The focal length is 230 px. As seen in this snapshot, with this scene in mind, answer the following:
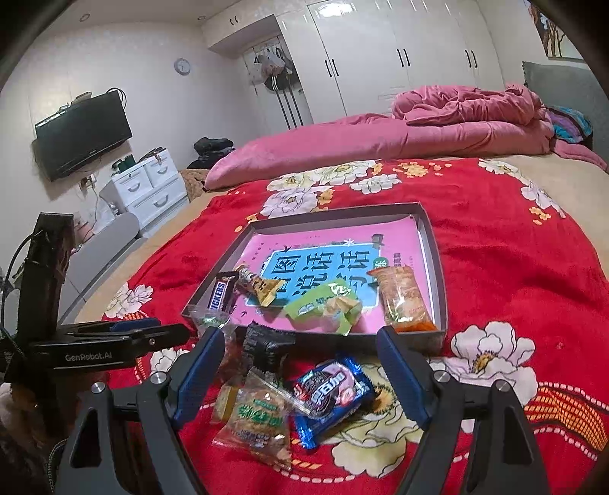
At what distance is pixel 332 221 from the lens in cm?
38.0

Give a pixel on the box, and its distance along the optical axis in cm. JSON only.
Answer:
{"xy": [438, 267], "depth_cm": 21.6}

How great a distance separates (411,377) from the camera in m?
0.07

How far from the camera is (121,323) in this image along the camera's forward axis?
18.3 centimetres

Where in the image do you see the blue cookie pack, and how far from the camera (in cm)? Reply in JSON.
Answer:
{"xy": [329, 392], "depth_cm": 16.0}

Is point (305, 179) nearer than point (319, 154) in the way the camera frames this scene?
Yes

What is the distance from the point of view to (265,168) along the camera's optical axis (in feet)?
2.37

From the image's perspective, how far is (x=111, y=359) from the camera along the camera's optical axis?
0.320ft

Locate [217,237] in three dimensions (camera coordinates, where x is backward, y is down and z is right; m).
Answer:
(-0.484, -0.064, -0.183)

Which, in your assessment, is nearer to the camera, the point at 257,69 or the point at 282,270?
the point at 282,270

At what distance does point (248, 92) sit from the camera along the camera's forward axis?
270.7 cm

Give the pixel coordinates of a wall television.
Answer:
(82, 133)

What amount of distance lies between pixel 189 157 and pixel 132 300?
84.52 inches

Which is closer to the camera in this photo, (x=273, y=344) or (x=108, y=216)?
(x=273, y=344)

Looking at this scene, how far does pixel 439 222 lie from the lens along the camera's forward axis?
0.976 feet

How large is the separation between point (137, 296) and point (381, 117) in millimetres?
1073

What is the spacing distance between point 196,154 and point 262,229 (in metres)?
2.25

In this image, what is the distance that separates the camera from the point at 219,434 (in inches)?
5.68

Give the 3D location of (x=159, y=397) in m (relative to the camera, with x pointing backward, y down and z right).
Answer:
(-0.060, 0.045, -0.049)

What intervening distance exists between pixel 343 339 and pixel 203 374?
13.2 centimetres
